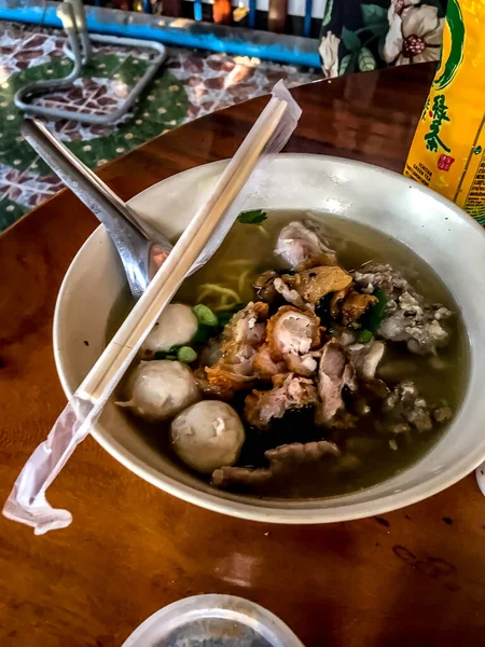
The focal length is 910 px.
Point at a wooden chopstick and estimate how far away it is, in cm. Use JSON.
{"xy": [180, 259], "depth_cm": 43.9}
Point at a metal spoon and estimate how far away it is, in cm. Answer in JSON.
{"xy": [106, 208], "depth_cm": 48.4}
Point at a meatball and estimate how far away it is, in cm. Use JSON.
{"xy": [161, 389], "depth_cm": 46.3}
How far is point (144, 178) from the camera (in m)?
0.59
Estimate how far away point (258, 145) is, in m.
0.48
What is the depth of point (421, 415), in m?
0.47
